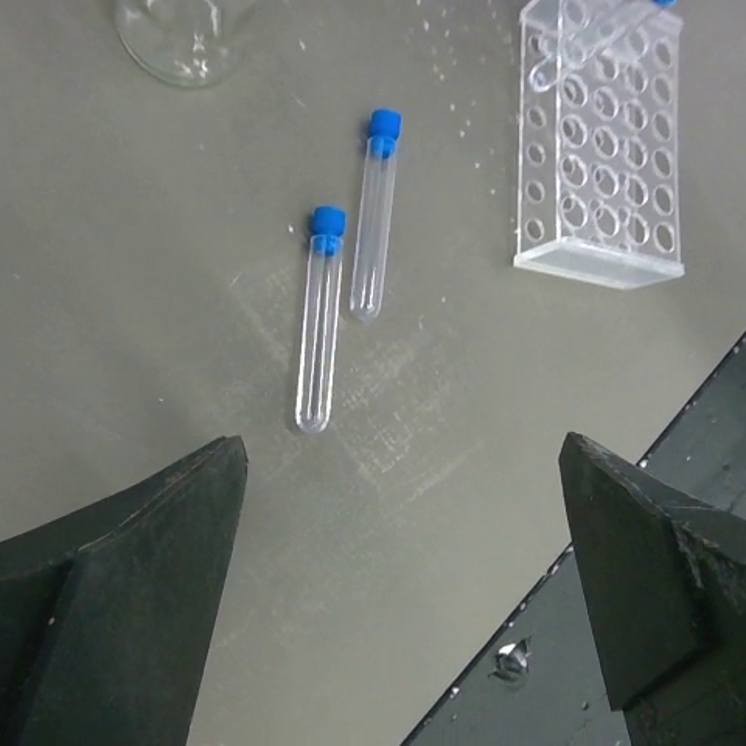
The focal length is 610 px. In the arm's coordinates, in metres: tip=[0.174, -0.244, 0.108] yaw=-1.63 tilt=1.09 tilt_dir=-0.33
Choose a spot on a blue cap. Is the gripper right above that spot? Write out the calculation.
Blue cap: at (386, 120)
Where the gripper would land: (293, 458)
Gap right in the picture ≈ 0.030 m
Gap up in the picture ≈ 0.137 m
Picture right, in the arm's axes = (cos(yaw), sin(yaw)) = (cos(-1.63), sin(-1.63)) = (-0.059, -0.998)
Picture up, in the arm's axes = (-sin(yaw), cos(yaw)) = (0.998, -0.059)
Move = gap right · picture right + gap up · picture up = 0.030 · (-0.059, -0.998) + 0.137 · (0.998, -0.059) = (0.135, -0.038) m
Goal = tip + move = (0.174, -0.244) + (0.135, -0.038) = (0.309, -0.282) m
Length of the move = √(0.135² + (-0.038)²) = 0.140 m
Lined up (within 0.02 m)? 0.140 ≥ 0.02, so no
